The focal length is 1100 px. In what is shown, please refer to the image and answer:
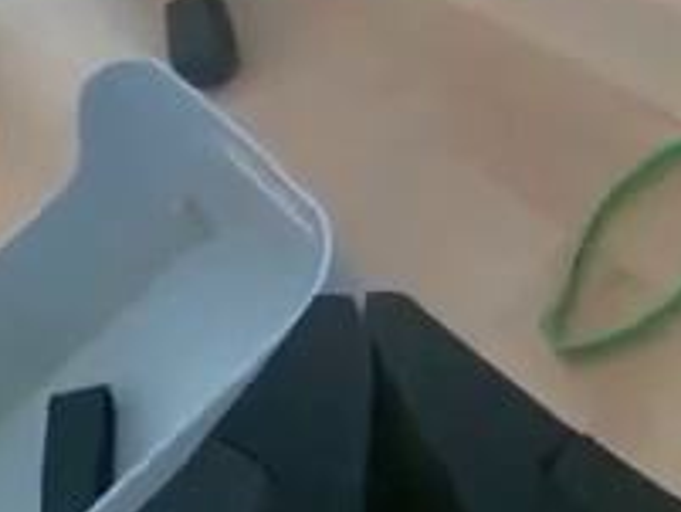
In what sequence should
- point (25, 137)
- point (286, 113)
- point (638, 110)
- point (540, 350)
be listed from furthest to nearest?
point (25, 137) > point (286, 113) > point (638, 110) > point (540, 350)

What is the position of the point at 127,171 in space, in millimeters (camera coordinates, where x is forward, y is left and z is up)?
(359, 71, 28)

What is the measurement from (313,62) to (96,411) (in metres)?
0.159

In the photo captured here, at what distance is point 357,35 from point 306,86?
2.8 centimetres

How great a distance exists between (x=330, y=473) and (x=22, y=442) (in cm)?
32.5

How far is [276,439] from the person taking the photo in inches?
2.95

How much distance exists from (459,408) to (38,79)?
0.461 metres

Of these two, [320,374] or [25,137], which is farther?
[25,137]

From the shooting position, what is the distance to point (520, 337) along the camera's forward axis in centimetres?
31.5

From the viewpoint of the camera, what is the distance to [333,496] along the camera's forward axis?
6.8cm

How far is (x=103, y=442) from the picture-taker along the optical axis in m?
0.344

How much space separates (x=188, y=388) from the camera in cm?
35.4

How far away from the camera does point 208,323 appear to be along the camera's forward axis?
0.365m

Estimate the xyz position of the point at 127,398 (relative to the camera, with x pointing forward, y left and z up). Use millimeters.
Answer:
(363, 71, -46)

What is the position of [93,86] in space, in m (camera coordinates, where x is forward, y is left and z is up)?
(0.338, 0.078, 0.053)

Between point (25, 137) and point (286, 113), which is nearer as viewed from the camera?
point (286, 113)

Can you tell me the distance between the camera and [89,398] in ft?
1.163

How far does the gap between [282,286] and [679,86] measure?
0.137 meters

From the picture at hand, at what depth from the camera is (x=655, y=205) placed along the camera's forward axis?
319mm

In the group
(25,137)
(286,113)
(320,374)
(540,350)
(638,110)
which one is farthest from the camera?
(25,137)

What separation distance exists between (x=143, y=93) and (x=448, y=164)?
10.2cm

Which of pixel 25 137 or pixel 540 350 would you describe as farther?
pixel 25 137

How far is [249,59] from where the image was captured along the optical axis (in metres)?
0.445
